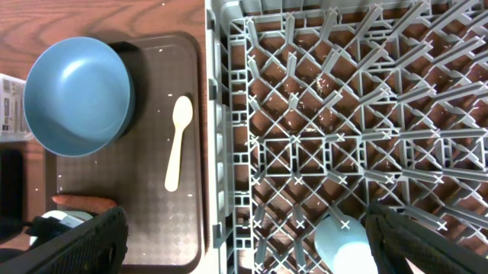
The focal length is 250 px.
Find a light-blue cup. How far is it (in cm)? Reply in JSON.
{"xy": [78, 93], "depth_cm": 45.4}
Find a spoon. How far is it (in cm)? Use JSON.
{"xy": [184, 109], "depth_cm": 41.6}
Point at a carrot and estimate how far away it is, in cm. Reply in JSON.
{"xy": [90, 204], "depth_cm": 42.1}
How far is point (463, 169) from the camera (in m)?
0.327
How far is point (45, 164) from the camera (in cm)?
46.2
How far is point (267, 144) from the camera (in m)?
0.393
